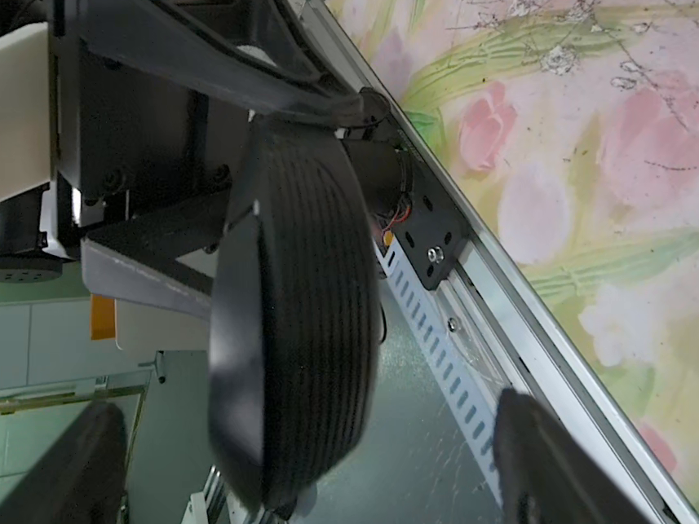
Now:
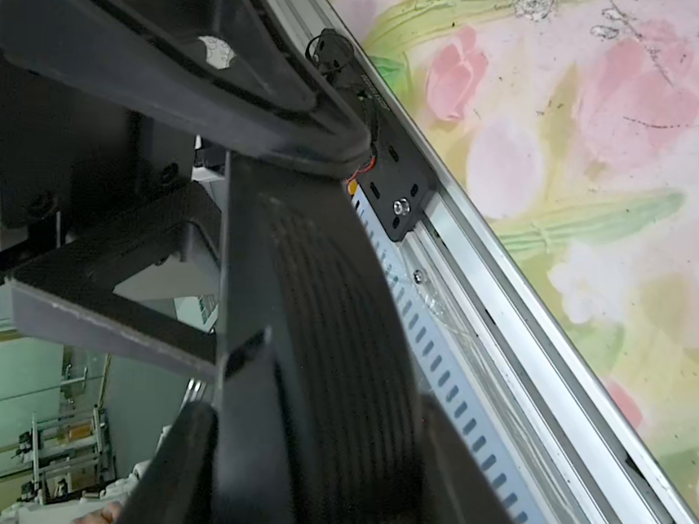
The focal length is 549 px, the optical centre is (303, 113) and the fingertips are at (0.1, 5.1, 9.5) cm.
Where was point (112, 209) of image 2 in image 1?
[173, 200]
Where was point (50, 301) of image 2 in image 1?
[113, 258]
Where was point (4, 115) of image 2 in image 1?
[87, 104]
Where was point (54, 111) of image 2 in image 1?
[126, 106]
